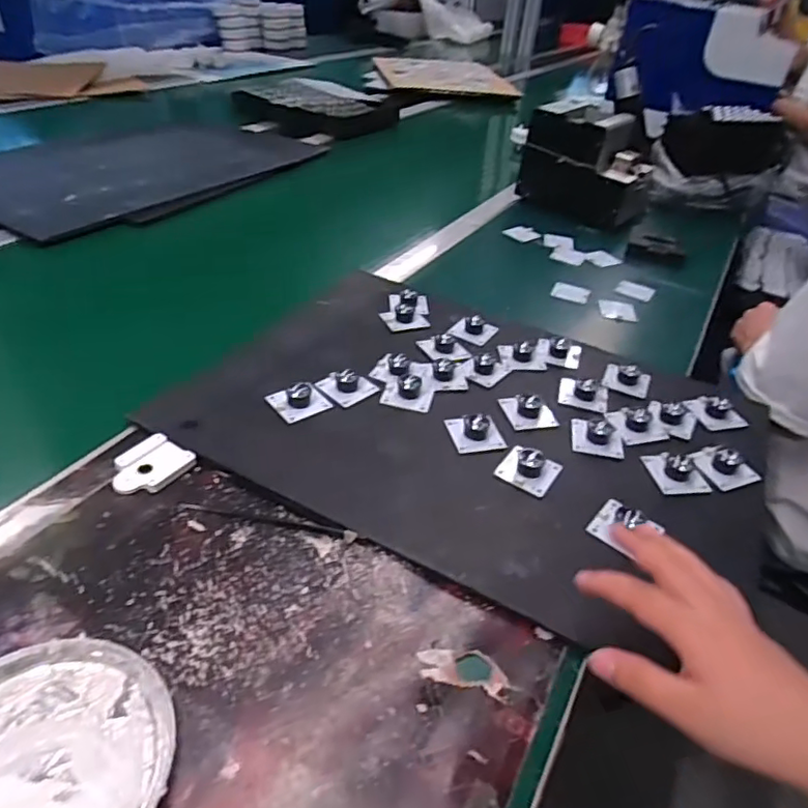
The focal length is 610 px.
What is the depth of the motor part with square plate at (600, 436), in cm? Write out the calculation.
Opposite edges: (570, 439), (621, 439)
True size ≈ 4.5 cm
Apparent size = 621 - 570 = 51 px
Depth = focal length × true size / apparent size = 610 × 4.5 / 51 = 53.8 cm
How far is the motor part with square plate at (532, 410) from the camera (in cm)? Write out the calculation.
Opposite edges: (498, 399), (559, 425)
True size ≈ 5.9 cm
Apparent size = √((559 - 498)² + (425 - 399)²) = 66 px
Depth = focal length × true size / apparent size = 610 × 5.9 / 66 = 54.5 cm
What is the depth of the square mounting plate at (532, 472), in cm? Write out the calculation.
Opposite edges: (505, 456), (551, 485)
True size ≈ 4.4 cm
Apparent size = √((551 - 505)² + (485 - 456)²) = 54 px
Depth = focal length × true size / apparent size = 610 × 4.4 / 54 = 49.7 cm
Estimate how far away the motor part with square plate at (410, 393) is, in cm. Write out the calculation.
Opposite edges: (385, 386), (433, 397)
True size ≈ 4.5 cm
Apparent size = √((433 - 385)² + (397 - 386)²) = 49 px
Depth = focal length × true size / apparent size = 610 × 4.5 / 49 = 56.0 cm
